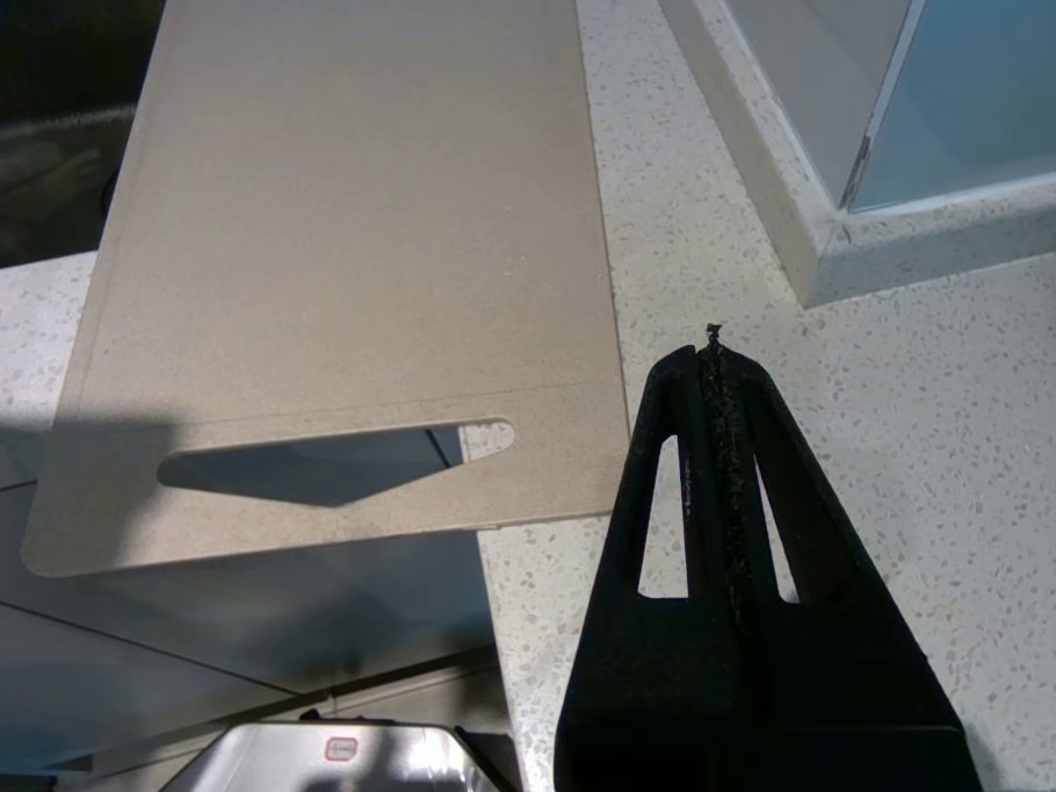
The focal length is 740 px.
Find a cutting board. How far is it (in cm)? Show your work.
Location: (351, 286)
Endpoints: (92, 284), (601, 227)
Apparent size = sqrt((601 - 92)^2 + (284 - 227)^2) = 512 px
Physical size: about 24.8 cm
Depth = focal length * physical size / apparent size = 740 * 24.8 / 512 = 35.8 cm
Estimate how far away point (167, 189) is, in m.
0.379
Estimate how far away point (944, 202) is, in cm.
32.2
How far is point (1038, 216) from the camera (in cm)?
33.1
